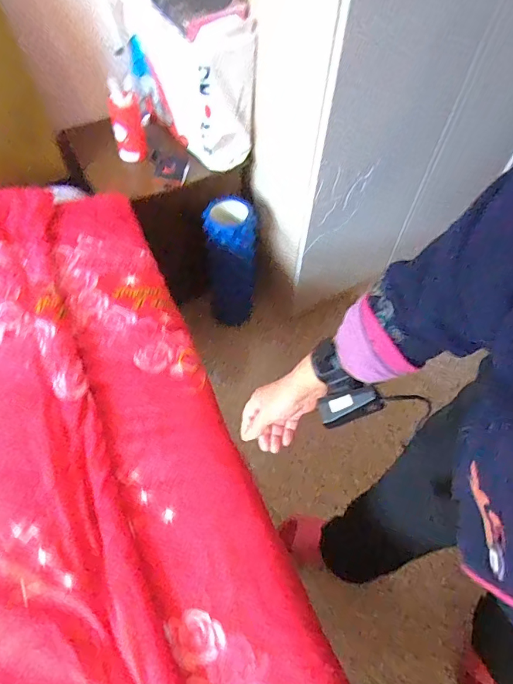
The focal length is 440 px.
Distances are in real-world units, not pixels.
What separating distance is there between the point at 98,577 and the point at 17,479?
17.4 cm

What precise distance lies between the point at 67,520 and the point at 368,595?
84.2cm

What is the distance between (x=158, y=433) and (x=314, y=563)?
0.695m

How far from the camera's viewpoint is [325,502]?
1.193 m

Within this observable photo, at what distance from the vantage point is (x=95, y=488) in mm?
604

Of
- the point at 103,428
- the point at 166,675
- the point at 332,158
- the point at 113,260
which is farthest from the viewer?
the point at 332,158

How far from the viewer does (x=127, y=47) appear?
103.3 cm

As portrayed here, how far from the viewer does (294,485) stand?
1212mm

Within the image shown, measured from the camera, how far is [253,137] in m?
1.104

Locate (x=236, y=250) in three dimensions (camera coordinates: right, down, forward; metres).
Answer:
(-0.054, -0.244, 1.172)

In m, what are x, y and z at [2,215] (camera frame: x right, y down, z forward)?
(-0.493, -0.245, 0.847)

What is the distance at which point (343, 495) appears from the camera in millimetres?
1203

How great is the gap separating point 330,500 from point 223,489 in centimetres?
65.4

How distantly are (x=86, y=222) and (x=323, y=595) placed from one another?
104.7 cm

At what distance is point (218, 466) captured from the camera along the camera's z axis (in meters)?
0.659

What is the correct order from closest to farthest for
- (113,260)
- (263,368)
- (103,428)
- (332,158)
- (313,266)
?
(103,428) < (113,260) < (332,158) < (313,266) < (263,368)

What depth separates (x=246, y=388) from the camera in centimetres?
155.1

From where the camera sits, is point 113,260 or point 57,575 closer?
point 57,575

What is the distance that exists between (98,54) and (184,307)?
707 mm

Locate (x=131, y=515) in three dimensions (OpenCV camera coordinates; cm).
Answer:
(-17.2, 23.8, 60.0)

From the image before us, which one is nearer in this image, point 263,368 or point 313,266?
point 313,266

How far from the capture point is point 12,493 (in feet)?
1.921

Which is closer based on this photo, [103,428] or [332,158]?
[103,428]
